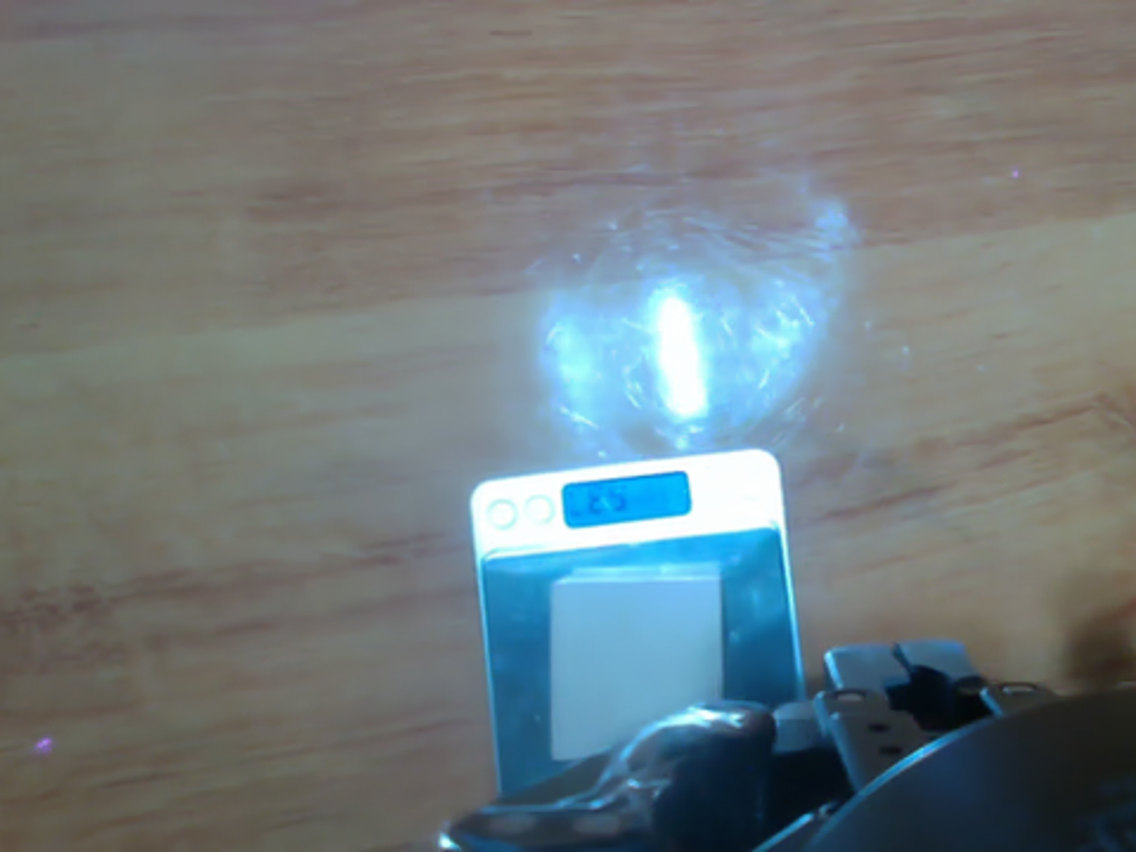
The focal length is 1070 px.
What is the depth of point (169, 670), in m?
0.37
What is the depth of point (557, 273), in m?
0.38
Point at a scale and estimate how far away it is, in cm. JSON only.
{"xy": [630, 552], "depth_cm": 36.1}
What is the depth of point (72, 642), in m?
0.37
